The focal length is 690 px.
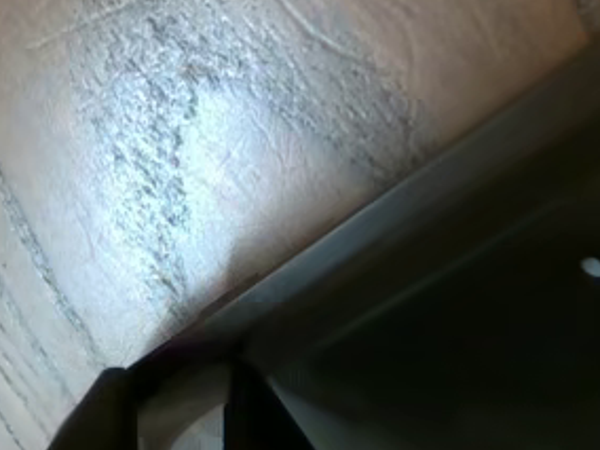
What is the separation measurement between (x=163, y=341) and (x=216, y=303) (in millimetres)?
13

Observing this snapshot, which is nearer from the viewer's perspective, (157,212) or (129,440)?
(129,440)

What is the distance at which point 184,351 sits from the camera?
0.363 feet

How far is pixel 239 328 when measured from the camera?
106 mm

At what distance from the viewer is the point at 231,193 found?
0.332 ft

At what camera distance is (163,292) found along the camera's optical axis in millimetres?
110

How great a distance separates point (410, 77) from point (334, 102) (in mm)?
10

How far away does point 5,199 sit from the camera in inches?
4.42

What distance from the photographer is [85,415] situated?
0.249 ft

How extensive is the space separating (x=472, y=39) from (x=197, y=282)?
0.173 feet

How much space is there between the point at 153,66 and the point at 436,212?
0.145 feet

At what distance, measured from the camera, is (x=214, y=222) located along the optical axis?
0.104 meters

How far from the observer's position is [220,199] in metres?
0.102

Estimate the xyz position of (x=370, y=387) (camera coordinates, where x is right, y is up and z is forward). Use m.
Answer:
(0.009, -0.023, 0.104)

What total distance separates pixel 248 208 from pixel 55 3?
0.043m

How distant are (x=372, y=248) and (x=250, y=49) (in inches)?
1.25

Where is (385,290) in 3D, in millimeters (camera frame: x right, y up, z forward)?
(11, -9, 99)

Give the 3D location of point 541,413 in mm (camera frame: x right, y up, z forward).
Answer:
(31, -24, 100)

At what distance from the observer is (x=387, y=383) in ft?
0.340
